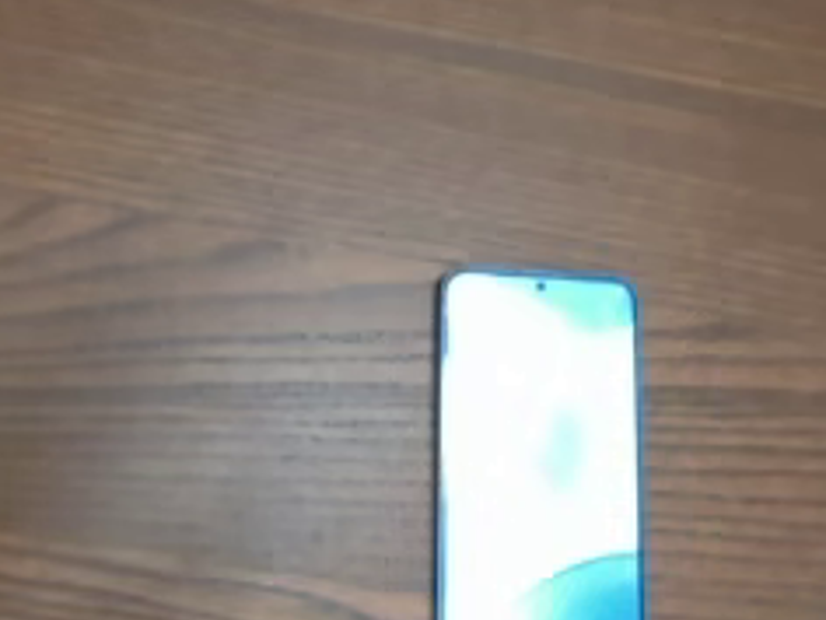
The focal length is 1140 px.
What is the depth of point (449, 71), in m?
0.439
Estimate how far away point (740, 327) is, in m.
0.437
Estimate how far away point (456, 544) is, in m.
0.401
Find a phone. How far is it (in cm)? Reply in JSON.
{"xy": [540, 376], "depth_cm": 41.4}
